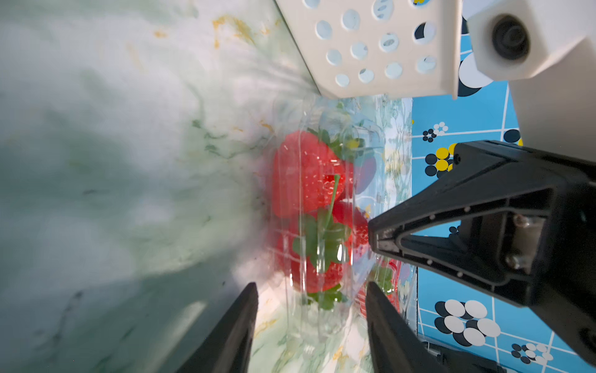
[request] Which one's nearer, the spot at pixel (535, 326) or the spot at pixel (234, 223)?
(A) the spot at pixel (535, 326)
(B) the spot at pixel (234, 223)
[reply] B
[request] Which one's nearer, the spot at pixel (122, 150) or the spot at pixel (454, 76)?
(A) the spot at pixel (122, 150)
(B) the spot at pixel (454, 76)
[reply] A
[request] Has the spot at pixel (310, 267) got more than 5.5 cm of space between it and the camera?
(A) Yes
(B) No
[reply] A
[request] Need depth of the spot at pixel (489, 209) from the camera.
(A) 26 cm
(B) 41 cm
(C) 16 cm
(D) 10 cm
[reply] D
[request] Tell me the distance between the camera and the spot at pixel (223, 289).
(A) 2 cm
(B) 4 cm
(C) 1 cm
(D) 9 cm
[reply] D
[request] what is distance between the spot at pixel (535, 326) and the spot at pixel (122, 150)
(A) 82 cm
(B) 42 cm
(C) 160 cm
[reply] A
